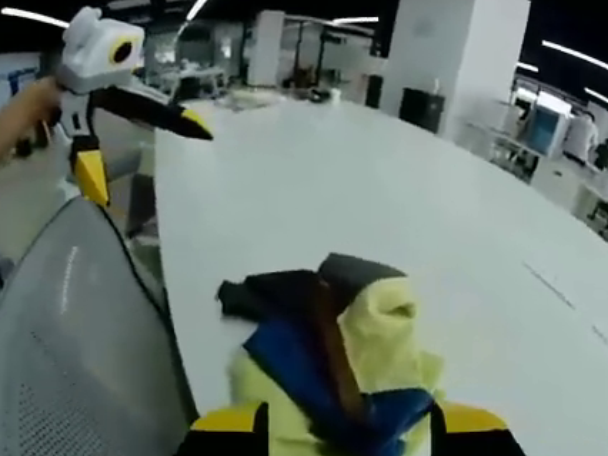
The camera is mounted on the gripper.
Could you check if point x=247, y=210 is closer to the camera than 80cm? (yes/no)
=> Yes.
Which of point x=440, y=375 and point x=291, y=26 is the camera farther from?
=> point x=291, y=26
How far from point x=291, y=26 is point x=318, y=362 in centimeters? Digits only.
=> 713.5
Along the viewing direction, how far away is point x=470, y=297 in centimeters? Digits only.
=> 37.6
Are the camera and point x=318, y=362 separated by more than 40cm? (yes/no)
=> No.
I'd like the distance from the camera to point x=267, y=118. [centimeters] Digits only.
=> 116.5
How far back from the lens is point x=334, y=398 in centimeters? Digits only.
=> 21.3
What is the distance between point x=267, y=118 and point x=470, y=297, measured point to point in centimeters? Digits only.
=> 102.9
